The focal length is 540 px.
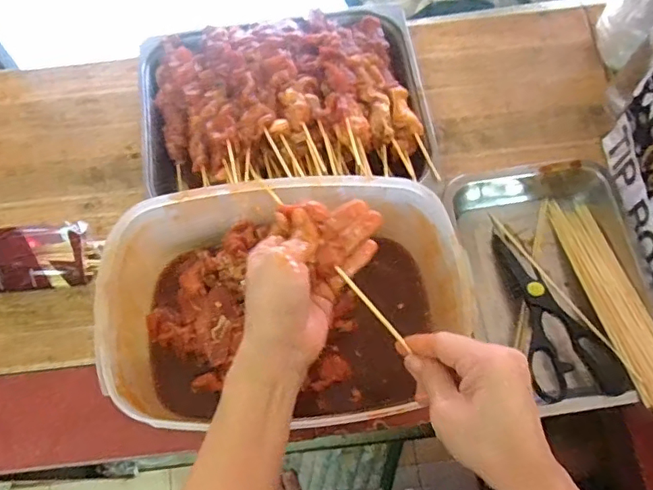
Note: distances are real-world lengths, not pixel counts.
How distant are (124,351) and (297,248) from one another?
0.656 feet

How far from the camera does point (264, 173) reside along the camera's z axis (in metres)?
0.588

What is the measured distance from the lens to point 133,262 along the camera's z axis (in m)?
0.500

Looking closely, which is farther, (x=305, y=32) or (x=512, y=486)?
(x=305, y=32)

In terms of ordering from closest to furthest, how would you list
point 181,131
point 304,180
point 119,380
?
1. point 119,380
2. point 304,180
3. point 181,131

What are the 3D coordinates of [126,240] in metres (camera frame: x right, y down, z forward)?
(-0.183, -0.003, 0.485)

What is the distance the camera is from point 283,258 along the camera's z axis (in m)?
0.372

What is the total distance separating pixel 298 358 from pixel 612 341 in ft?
1.125

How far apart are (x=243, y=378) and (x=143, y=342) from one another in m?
0.202

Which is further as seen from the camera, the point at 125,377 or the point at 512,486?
the point at 125,377

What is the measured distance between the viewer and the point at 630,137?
1.980 ft

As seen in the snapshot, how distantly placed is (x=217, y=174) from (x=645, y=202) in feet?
1.448

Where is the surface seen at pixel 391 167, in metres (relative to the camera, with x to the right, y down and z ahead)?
(0.070, -0.083, 0.610)

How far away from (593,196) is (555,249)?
2.74 inches

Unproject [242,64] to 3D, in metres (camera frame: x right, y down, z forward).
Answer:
(-0.091, -0.189, 0.587)

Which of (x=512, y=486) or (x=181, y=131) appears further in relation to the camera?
(x=181, y=131)

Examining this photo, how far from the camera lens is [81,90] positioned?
2.235 ft

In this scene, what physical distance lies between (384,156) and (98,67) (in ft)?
1.253

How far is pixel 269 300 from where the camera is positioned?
14.45 inches

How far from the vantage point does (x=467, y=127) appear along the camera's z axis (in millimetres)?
678

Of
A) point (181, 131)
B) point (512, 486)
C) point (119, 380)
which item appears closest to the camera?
point (512, 486)

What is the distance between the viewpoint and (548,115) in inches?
27.21

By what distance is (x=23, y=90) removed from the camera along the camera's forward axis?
0.679m
